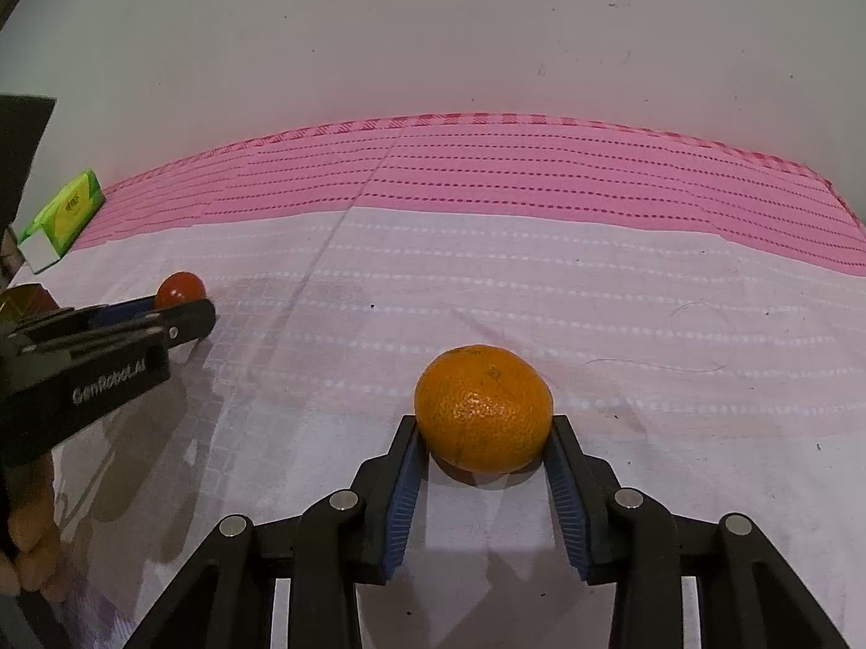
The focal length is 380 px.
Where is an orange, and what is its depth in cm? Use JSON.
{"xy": [483, 433], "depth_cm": 10.1}
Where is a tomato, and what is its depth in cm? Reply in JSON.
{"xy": [180, 288], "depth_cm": 14.6}
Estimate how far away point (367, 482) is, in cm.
8.6
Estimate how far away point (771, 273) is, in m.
0.182
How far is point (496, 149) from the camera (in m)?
0.261
